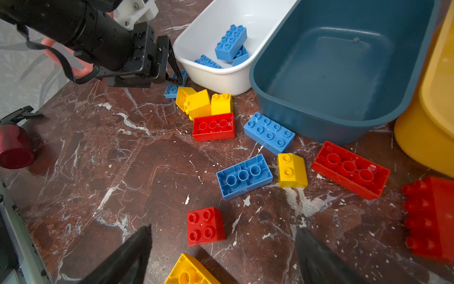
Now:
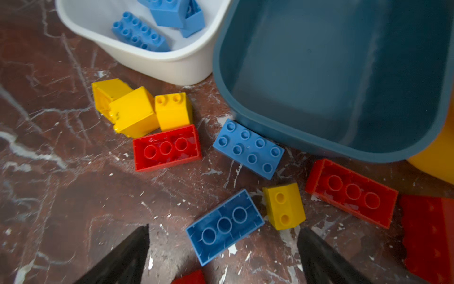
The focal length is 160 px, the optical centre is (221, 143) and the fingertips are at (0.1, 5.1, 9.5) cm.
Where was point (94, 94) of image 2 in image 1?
[177, 93]
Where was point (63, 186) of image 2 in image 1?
[146, 145]
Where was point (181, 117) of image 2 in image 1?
[226, 107]
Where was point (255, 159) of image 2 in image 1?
[271, 136]
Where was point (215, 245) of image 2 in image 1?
[234, 186]
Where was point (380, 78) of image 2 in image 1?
[380, 93]
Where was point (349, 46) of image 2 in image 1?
[358, 74]
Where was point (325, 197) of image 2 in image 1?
[323, 166]
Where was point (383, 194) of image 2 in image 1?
[376, 171]
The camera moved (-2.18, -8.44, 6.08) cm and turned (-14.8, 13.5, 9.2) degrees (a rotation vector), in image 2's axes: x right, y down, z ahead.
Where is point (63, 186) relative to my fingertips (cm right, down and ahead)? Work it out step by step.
Match in image 1: (146, 145)
Lens distortion: small
Without the rotation = (146, 145) rotated by (14.8, -13.5, -9.2) degrees = (89, 118)
Shift in y = 118 − 186 = -68 px
Pixels from centre = 118 − 143 = -25 px
Depth = (focal length × move down − pixels from centre × move ahead) / shift = (160 × (-8.44) − (-25) × 6.08) / (-68) = (-1350.4 − (-152)) / (-68) = -1198.4 / (-68) = 17.6 cm
Right of the camera ≈ -17.4 cm
Down from the camera ≈ 4.4 cm
Offset = (right, down, depth) − fingertips = (-17.4, 4.4, 17.6) − (0.1, 5.1, 9.5) = (-17.5, -0.7, 8.1) cm
Would closing now pinch that exact spot? no
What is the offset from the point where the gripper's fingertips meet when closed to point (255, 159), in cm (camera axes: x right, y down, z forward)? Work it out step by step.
Match in image 1: (271, 136)
Lens distortion: small
Without the rotation = (271, 136) rotated by (14.8, -13.5, -9.2) degrees = (228, 89)
Shift in y = 89 − 159 = -70 px
Pixels from centre = 89 − 143 = -54 px
Depth = (focal length × move down − pixels from centre × move ahead) / shift = (160 × (-8.44) − (-54) × 6.08) / (-70) = (-1350.4 − (-328.32)) / (-70) = -1022.08 / (-70) = 14.6 cm
Right of the camera = (x − centre x) × depth / focal length = (255 − 221) × 14.6 / 160 = 3.1 cm
Down from the camera = (y − centre y) × depth / focal length = (159 − 143) × 14.6 / 160 = 1.5 cm
Offset = (right, down, depth) − fingertips = (3.1, 1.5, 14.6) − (0.1, 5.1, 9.5) = (3.0, -3.6, 5.1) cm
Would closing now pinch that exact spot? no
